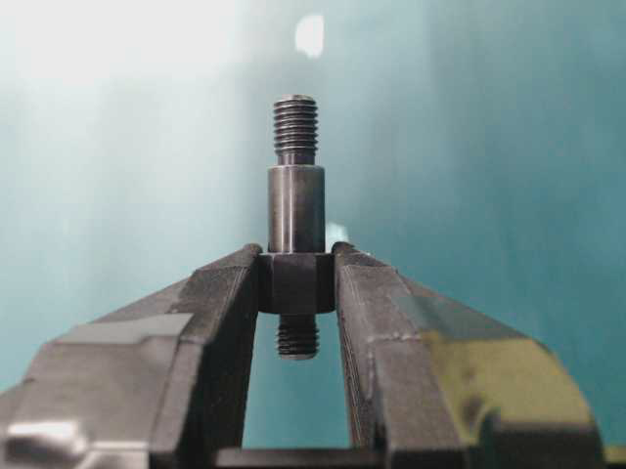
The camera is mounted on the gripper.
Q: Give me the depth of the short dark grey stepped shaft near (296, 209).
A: 154 millimetres.
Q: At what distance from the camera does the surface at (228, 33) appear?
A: 274 millimetres.
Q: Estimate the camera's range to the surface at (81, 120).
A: 264 millimetres.
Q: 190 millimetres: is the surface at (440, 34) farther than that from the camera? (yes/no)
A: Yes.
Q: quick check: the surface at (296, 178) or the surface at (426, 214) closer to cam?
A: The surface at (296, 178).
